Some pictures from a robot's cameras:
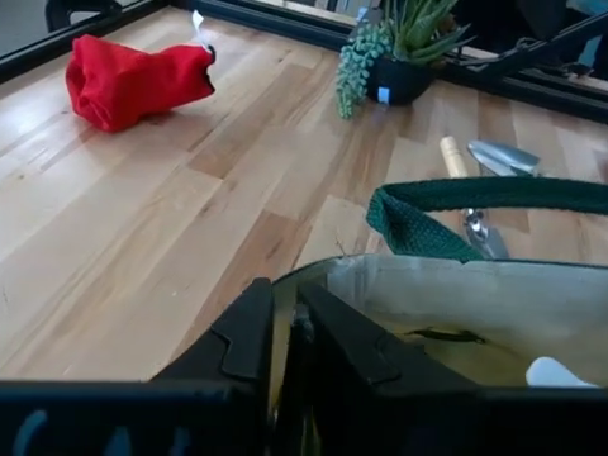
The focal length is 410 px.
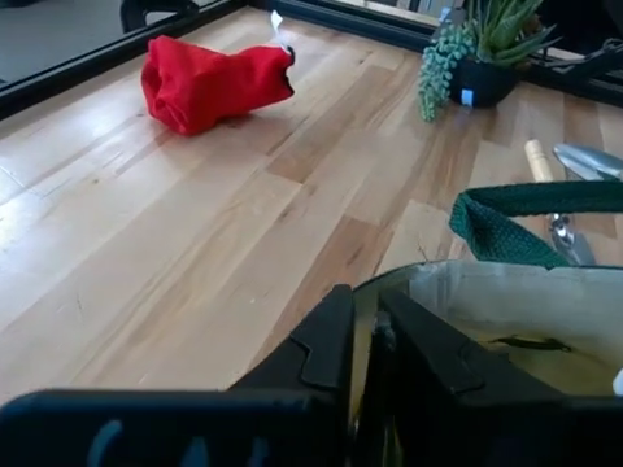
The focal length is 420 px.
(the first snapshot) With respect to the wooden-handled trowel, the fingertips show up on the left side of the frame.
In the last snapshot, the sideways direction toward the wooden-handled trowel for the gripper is right.
